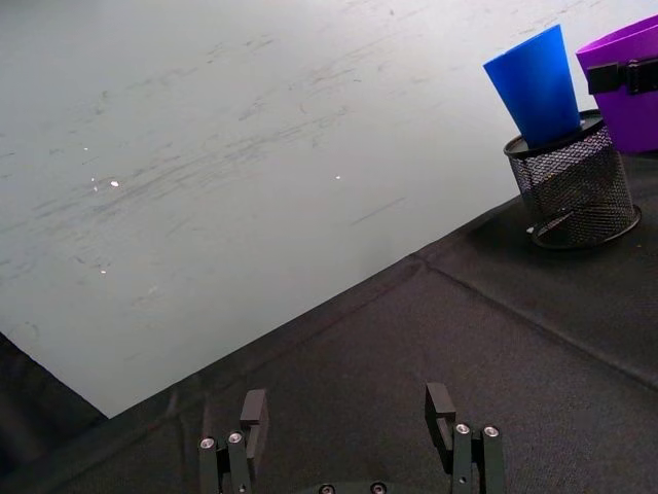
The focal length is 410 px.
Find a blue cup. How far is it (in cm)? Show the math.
Location: (531, 76)
Endpoints: (520, 44), (568, 133)
Apparent span = sqrt((568 - 520)**2 + (133 - 44)**2) = 101 px
Actual span ~ 8.3 cm
Depth = focal length * actual span / apparent span = 410 * 8.3 / 101 = 33.7 cm
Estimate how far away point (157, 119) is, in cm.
58.7
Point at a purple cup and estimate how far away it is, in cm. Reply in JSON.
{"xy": [629, 113], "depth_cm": 27.3}
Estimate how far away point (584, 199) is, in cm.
33.0
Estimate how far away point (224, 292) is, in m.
0.700
